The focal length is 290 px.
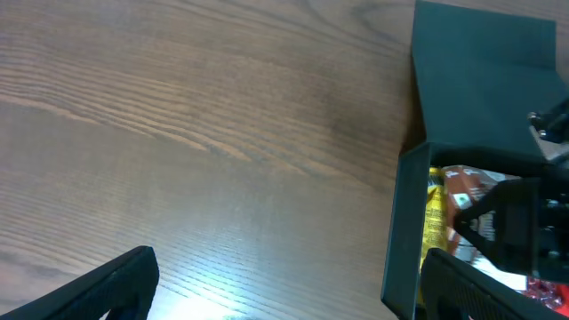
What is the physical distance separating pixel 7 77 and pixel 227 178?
35.5cm

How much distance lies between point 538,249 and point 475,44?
33.4 cm

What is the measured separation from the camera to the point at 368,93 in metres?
0.396

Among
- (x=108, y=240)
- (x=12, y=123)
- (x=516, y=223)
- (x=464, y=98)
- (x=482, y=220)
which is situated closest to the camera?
(x=516, y=223)

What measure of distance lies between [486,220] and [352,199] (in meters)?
0.152

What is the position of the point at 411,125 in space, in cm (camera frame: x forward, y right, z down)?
(38.6, 16.7, -4.6)

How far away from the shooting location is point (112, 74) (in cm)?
40.9

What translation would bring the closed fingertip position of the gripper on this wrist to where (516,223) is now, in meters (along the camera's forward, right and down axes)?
(0.101, 0.159, 0.010)

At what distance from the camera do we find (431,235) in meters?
0.310

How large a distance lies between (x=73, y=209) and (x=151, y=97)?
0.178 meters

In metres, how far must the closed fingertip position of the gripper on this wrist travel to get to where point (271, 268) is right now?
0.277

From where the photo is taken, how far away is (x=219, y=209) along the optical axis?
1.211ft

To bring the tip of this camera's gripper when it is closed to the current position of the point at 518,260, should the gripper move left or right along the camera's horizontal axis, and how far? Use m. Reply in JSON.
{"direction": "right", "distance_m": 0.155}

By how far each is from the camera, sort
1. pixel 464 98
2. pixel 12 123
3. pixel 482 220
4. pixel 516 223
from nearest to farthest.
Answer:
pixel 516 223
pixel 482 220
pixel 464 98
pixel 12 123

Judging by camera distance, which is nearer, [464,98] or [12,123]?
[464,98]

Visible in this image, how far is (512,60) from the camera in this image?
0.398m

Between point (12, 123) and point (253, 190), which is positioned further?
point (12, 123)

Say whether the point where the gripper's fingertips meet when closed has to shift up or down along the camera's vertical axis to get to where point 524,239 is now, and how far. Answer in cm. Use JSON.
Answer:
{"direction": "down", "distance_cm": 1.9}

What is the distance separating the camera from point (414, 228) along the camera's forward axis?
28.6cm

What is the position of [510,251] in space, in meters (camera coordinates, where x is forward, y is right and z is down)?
(0.197, 0.154, 0.063)

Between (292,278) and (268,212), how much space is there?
8.5 centimetres

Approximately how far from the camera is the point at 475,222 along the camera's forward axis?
0.832ft

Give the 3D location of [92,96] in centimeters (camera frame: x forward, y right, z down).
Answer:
(40.3, -27.3, -9.0)

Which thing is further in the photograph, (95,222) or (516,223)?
(95,222)

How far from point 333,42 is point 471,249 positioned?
310mm

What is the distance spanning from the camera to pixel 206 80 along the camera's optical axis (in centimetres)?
40.4

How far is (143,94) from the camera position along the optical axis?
0.402 meters
